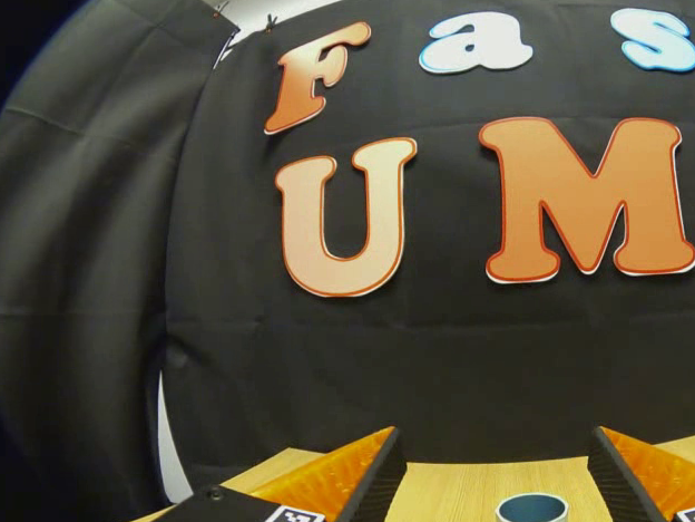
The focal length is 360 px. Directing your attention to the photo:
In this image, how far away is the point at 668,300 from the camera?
40.4 cm

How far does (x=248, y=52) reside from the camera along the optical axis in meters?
0.908

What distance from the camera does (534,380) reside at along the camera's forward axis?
19.64 inches

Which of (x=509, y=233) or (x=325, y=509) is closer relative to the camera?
(x=325, y=509)

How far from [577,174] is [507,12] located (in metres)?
0.492

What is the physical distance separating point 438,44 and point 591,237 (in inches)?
21.65

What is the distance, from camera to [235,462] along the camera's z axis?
0.817 metres

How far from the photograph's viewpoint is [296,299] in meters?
0.720

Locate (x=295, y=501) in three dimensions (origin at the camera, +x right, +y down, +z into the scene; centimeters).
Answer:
(-2.5, 8.0, 8.6)

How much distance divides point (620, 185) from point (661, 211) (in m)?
0.089

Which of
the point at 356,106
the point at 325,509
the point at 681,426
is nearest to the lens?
the point at 325,509

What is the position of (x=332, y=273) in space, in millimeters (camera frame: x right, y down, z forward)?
(-29, 27, 672)

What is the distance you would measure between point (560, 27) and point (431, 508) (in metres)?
1.124

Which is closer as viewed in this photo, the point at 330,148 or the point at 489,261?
the point at 489,261

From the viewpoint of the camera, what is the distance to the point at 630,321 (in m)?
0.430

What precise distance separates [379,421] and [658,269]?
60.2 cm

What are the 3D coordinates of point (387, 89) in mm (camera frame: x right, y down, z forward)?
(50, -390, 650)

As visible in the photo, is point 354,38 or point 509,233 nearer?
point 509,233

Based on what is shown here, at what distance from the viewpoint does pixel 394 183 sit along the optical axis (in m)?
0.622

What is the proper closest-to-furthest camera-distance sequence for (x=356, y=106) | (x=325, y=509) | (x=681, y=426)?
(x=325, y=509) → (x=681, y=426) → (x=356, y=106)

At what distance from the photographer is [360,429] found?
651mm

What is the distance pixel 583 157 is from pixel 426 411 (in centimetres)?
58.8

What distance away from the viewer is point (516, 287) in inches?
20.36
